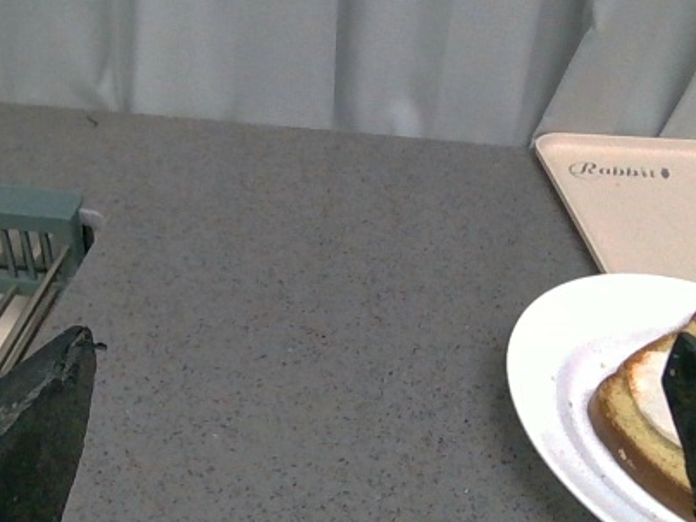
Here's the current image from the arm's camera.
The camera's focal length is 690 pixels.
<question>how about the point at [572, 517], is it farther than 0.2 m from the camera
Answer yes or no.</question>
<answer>Yes.</answer>
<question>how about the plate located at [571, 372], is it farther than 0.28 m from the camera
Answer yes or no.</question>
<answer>Yes.</answer>
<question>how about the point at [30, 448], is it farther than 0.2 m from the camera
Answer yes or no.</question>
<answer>No.</answer>
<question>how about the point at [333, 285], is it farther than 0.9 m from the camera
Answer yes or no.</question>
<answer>No.</answer>
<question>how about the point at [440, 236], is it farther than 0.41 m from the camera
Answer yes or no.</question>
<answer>Yes.</answer>
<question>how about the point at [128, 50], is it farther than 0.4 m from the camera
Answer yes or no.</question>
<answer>Yes.</answer>
